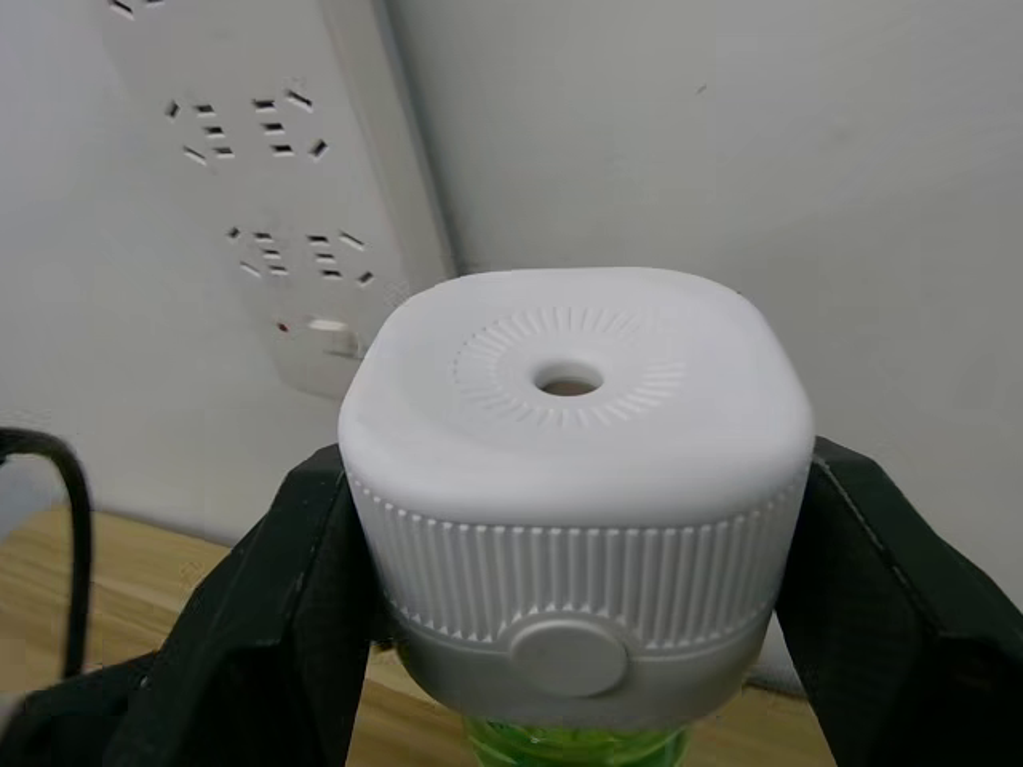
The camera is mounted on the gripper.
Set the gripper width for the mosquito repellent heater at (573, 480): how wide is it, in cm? Somewhere near 5.0 centimeters.
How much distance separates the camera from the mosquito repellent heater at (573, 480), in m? The mosquito repellent heater at (573, 480) sits about 0.061 meters away.
